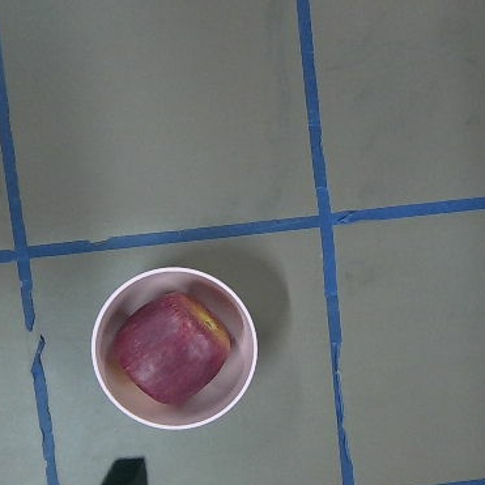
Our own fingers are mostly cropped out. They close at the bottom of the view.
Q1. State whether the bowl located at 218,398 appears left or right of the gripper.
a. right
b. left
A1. b

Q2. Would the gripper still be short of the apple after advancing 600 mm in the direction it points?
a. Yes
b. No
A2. b

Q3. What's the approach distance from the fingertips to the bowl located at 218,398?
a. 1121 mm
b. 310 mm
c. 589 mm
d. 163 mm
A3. b

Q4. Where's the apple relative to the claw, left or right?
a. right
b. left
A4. b

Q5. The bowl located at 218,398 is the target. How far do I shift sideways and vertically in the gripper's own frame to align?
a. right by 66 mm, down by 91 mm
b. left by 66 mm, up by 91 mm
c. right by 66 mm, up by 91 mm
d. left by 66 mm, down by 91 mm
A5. d

